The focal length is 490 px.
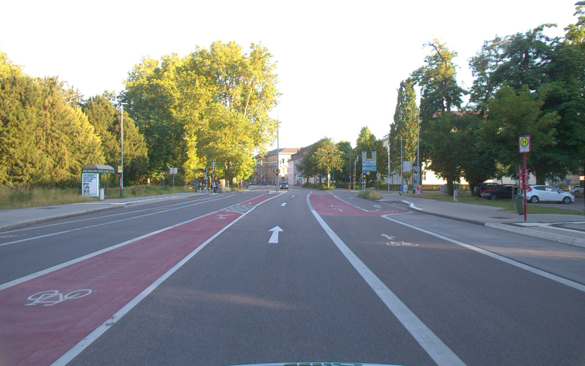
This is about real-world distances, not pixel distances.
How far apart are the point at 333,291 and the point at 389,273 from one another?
6.11ft

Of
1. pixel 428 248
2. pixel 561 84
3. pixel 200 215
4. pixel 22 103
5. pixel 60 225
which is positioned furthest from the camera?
pixel 22 103

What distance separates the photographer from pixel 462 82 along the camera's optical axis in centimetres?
5618

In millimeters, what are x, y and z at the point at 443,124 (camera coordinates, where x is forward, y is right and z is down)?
(50106, 14869, -5392)

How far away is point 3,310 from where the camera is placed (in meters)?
5.79

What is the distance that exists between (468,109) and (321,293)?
176 ft

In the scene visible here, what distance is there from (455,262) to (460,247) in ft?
7.37

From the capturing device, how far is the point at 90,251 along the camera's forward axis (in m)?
10.8

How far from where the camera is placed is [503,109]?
25.4 meters

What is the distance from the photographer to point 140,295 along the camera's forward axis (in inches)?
249

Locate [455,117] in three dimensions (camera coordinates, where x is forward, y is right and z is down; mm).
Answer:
(56110, 18034, -6746)

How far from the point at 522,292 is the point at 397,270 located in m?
2.20

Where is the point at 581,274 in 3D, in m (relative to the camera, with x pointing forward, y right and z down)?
(8.36, 4.82, 1.53)

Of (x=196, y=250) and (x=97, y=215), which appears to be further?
(x=97, y=215)

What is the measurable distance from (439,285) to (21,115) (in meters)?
67.6

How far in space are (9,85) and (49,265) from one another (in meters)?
67.3

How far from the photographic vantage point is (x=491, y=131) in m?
26.1

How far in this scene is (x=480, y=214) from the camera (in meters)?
22.6

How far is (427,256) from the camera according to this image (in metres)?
10.1

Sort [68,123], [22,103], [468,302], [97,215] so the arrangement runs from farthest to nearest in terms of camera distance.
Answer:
1. [68,123]
2. [22,103]
3. [97,215]
4. [468,302]

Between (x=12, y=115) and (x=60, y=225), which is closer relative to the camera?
(x=60, y=225)

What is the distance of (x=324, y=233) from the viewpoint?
14577 mm
